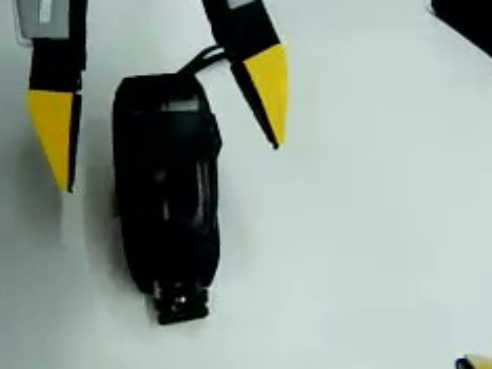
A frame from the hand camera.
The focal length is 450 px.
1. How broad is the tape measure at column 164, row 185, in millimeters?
Something like 42 millimeters.
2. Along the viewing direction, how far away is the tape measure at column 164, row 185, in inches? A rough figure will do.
About 7 inches from the camera.
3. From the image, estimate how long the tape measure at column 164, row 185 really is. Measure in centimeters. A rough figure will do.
Somewhere around 11 centimeters.
